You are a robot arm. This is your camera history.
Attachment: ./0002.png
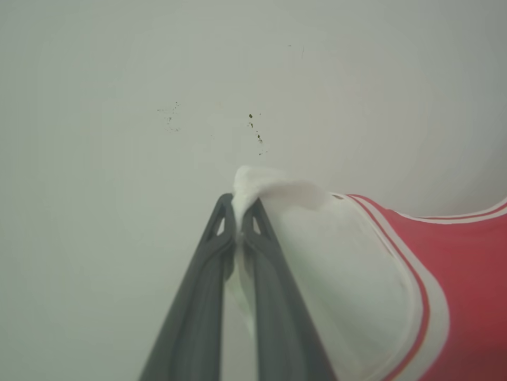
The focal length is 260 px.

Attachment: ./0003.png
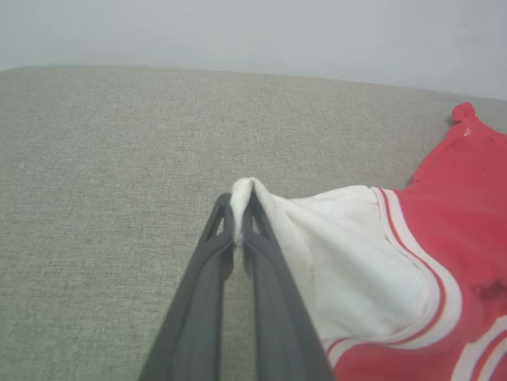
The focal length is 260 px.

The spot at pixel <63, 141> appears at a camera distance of 24 centimeters.
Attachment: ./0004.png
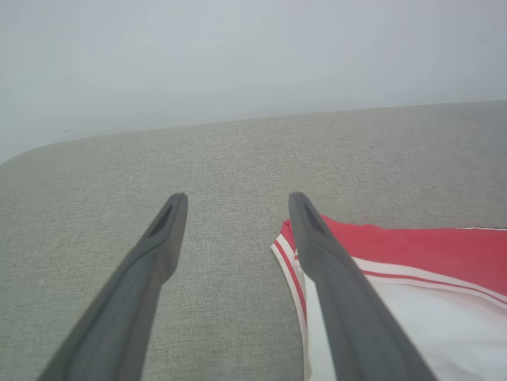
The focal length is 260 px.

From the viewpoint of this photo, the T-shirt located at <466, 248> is 22 centimeters away.
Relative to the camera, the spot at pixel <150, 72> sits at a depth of 50 centimeters.
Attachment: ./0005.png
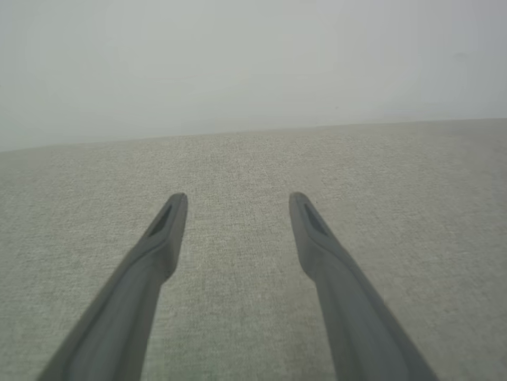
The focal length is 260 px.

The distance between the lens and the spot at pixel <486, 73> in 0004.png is 58 centimeters.
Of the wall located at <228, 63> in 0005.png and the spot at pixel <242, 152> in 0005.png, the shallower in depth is the spot at pixel <242, 152> in 0005.png.
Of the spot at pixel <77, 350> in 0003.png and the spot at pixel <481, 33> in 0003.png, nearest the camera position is the spot at pixel <77, 350> in 0003.png.
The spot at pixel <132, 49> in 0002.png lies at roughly 32 centimeters from the camera.
